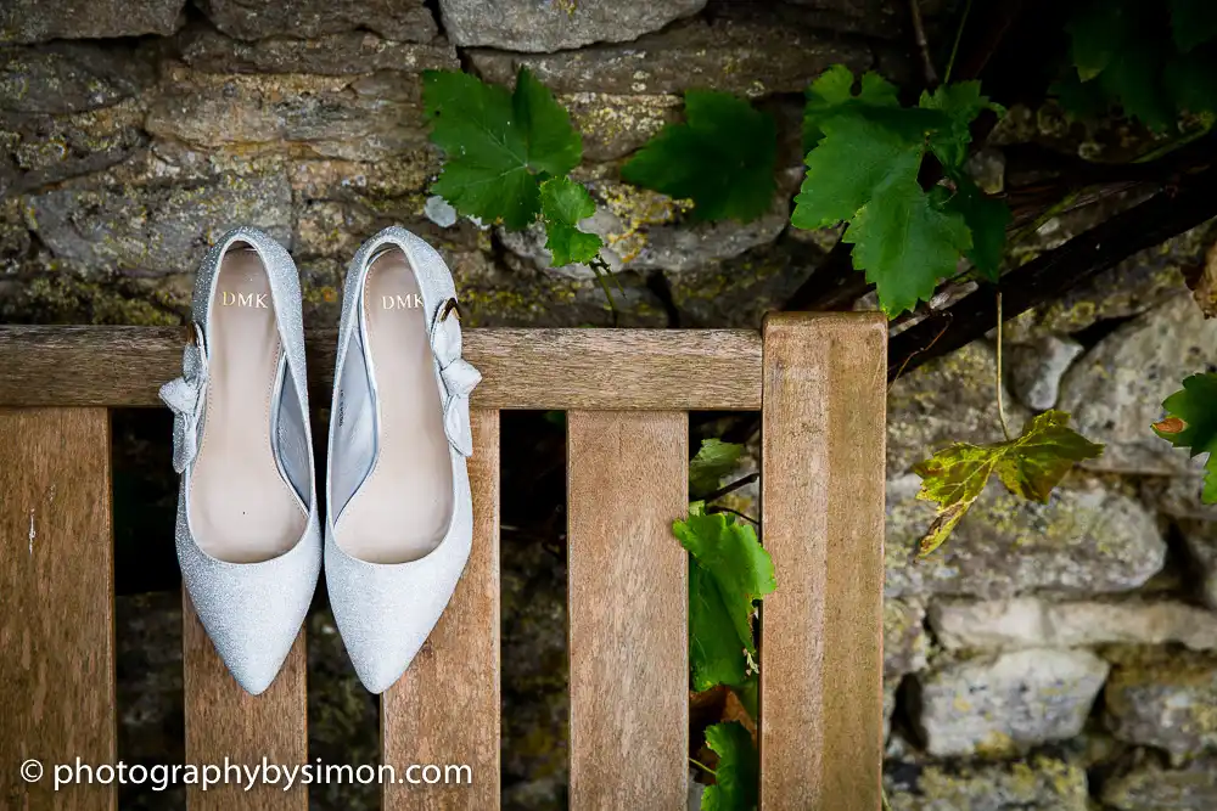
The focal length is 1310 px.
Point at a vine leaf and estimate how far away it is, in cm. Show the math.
Location: (892, 190)
Opposite edges: (831, 68), (948, 275)
Span in pixels = √((948 − 831)² + (275 − 68)²) = 238 px
Physical span ≈ 11.3 cm
Depth = focal length × physical span ÷ span in pixels = 1310 × 11.3 ÷ 238 = 62.2 cm
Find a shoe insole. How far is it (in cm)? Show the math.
Location: (241, 426)
Opposite edges: (239, 246), (244, 562)
Span in pixels = √((244 − 239)² + (562 − 246)²) = 316 px
Physical span ≈ 17.0 cm
Depth = focal length × physical span ÷ span in pixels = 1310 × 17.0 ÷ 316 = 70.5 cm
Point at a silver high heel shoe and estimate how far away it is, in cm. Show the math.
Location: (245, 458)
Opposite edges: (241, 229), (252, 692)
Span in pixels = √((252 − 241)² + (692 − 229)²) = 463 px
Physical span ≈ 24.5 cm
Depth = focal length × physical span ÷ span in pixels = 1310 × 24.5 ÷ 463 = 69.3 cm
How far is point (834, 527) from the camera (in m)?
0.679
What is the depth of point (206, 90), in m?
0.734
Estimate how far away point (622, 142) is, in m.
0.753
